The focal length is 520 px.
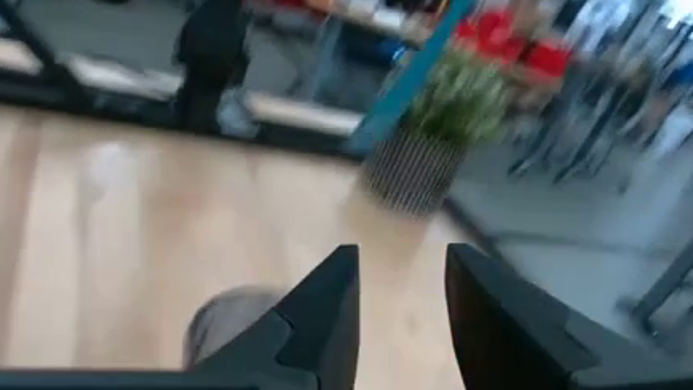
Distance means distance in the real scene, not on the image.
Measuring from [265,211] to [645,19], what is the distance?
3773mm

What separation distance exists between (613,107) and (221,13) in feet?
11.44

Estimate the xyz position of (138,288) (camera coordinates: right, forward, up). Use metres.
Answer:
(-0.169, 0.421, -0.076)

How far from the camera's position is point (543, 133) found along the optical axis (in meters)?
3.27

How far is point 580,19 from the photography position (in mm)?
2863

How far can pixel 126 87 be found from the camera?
67.0cm

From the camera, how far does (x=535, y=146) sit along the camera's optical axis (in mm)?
3335

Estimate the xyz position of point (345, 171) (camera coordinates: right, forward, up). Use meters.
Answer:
(-0.001, 0.746, 0.034)

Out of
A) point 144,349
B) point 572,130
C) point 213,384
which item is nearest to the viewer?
point 213,384

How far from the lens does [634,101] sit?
141.81 inches

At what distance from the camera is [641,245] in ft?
10.25

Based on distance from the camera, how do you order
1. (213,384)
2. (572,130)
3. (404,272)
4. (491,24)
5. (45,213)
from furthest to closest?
(572,130) → (491,24) → (404,272) → (45,213) → (213,384)

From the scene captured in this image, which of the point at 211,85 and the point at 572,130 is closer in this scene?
the point at 211,85

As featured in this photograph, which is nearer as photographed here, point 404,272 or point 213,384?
point 213,384

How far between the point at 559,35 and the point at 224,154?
119.43 inches

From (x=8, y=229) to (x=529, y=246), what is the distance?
2.40 m

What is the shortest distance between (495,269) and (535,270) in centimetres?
240.8

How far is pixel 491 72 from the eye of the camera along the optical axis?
0.64 meters

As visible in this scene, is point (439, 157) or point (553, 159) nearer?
point (439, 157)

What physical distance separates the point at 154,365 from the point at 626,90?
12.380 ft

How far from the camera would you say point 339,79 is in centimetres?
309.3

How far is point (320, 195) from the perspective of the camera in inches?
26.06

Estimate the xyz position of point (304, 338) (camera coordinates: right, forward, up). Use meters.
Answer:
(-0.005, 0.065, -0.018)
